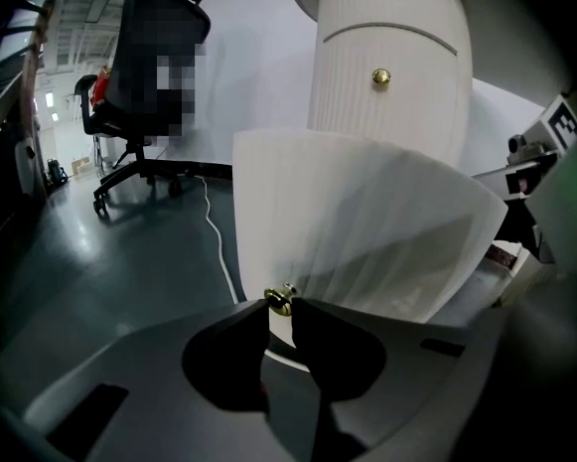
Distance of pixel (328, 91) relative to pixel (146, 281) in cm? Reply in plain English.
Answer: Between pixel (146, 281) and pixel (328, 91), the distance is 51.3 cm.
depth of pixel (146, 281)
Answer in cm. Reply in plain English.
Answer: From where the picture was taken, pixel (146, 281) is about 22.5 cm away.
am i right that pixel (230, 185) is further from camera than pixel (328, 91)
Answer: Yep
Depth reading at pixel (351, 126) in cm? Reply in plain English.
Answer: Pixel (351, 126) is at a depth of 20.5 cm.
